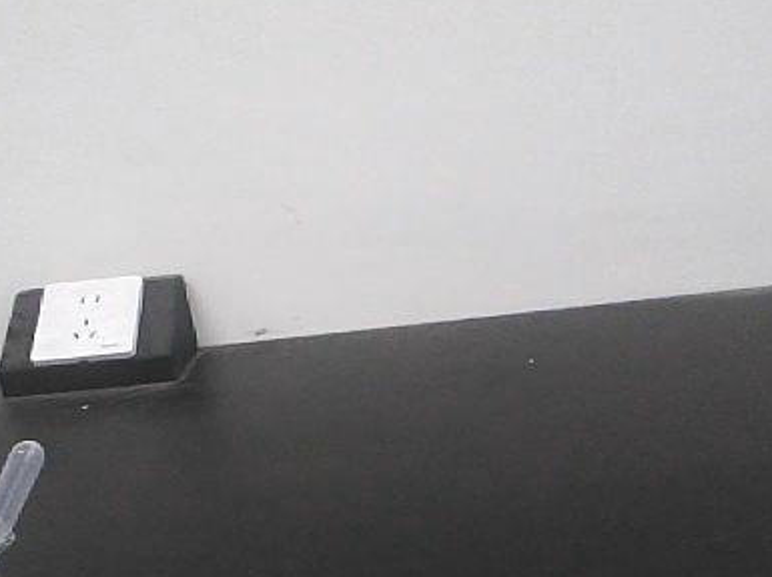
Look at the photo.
[request] Can u tell how long the socket is
Answer in cm.
[reply] 15
[request] Could you estimate how far the socket is from the camera in cm?
[reply] 81
